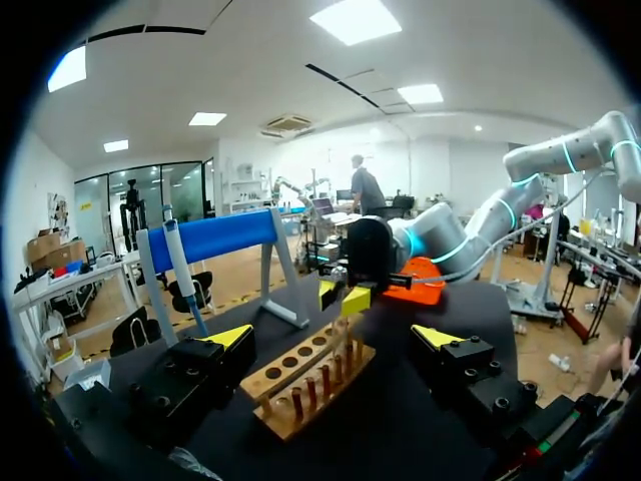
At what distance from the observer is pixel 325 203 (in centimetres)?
255.8

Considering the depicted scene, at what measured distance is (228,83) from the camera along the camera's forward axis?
1848mm

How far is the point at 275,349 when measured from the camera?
395 mm

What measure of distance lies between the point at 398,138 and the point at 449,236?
545.0cm

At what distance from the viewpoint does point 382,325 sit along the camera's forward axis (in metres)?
0.470

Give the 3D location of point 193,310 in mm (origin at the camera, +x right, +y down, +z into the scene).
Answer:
(-213, 92, 272)

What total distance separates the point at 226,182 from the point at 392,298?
4819 millimetres

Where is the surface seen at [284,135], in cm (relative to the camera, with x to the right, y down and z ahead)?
(-111.2, -277.7, 451.6)

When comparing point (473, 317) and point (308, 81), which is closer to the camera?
point (473, 317)

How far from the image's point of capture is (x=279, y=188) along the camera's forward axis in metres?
2.930

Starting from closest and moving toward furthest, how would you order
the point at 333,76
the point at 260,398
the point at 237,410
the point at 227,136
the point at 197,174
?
the point at 260,398, the point at 237,410, the point at 333,76, the point at 227,136, the point at 197,174

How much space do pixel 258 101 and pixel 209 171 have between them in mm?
3110

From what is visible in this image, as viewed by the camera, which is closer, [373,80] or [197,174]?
[373,80]

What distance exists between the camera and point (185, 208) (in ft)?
15.474

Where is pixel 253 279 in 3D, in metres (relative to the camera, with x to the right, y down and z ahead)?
(-1.042, 0.380, 2.731)

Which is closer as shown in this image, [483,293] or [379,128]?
[483,293]

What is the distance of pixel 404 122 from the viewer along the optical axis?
355.2cm

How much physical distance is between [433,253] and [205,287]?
1.314m

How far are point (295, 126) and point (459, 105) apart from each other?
3.279 meters

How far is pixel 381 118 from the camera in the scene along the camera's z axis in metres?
3.460

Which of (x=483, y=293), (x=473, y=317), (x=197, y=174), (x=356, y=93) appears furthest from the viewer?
(x=197, y=174)

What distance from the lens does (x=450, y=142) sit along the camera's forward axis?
4.063 metres

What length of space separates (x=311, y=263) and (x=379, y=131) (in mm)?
3522
